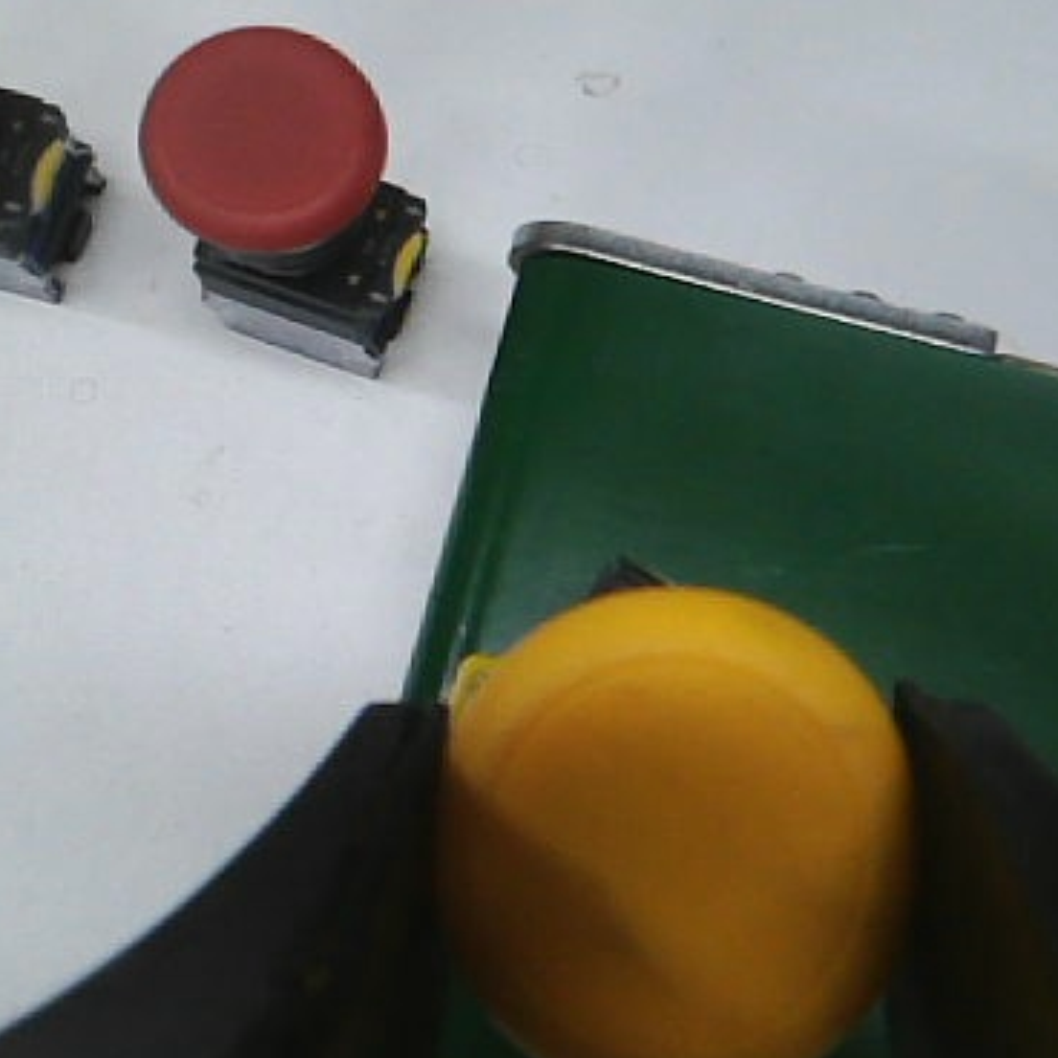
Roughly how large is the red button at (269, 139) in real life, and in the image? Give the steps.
Physical size ≈ 3.7 cm
Edges: (142, 139), (386, 139)
Apparent size = 386 - 142 = 244 px
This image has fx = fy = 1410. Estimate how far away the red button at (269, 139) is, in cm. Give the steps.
Distance from the camera = focal length · physical size / apparent size = 1410 · 3.7 / 244 = 21.4 cm
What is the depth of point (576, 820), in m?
0.109
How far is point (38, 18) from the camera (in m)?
0.305
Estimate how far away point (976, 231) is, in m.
0.313
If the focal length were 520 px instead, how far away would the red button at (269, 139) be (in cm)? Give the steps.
Distance from the camera = focal length · physical size / apparent size = 520 · 3.7 / 244 = 7.9 cm
